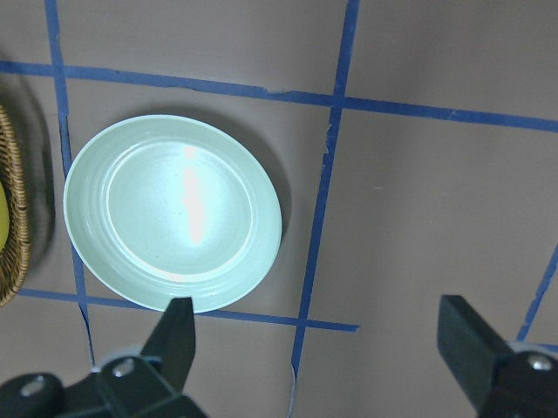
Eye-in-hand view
the plate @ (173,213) side-to-side offset from the fingertips	12.3 cm to the left
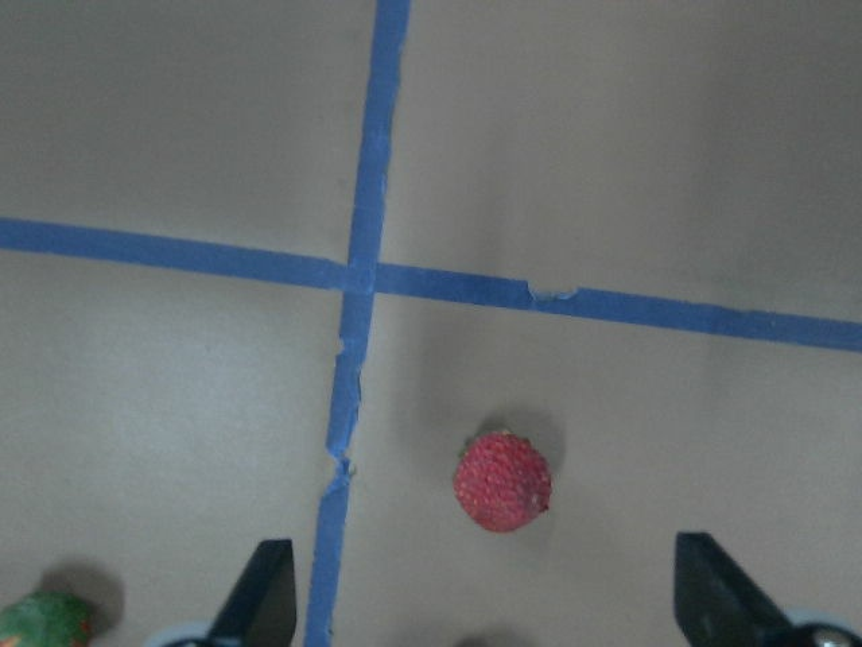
the berry side-to-side offset from the fingertips	0.8 cm to the right
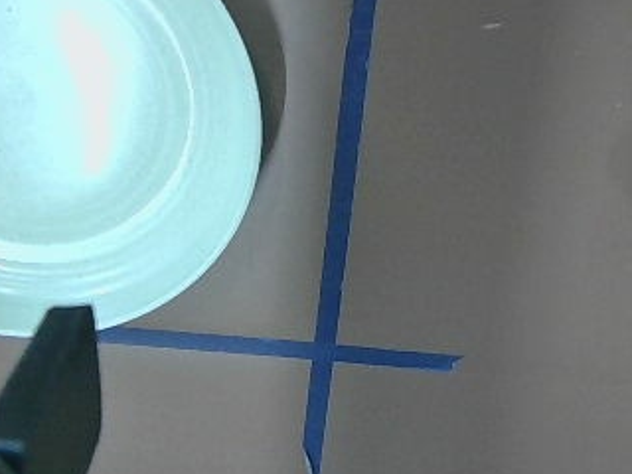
the plate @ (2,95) side-to-side offset from the fingertips	13.7 cm to the left
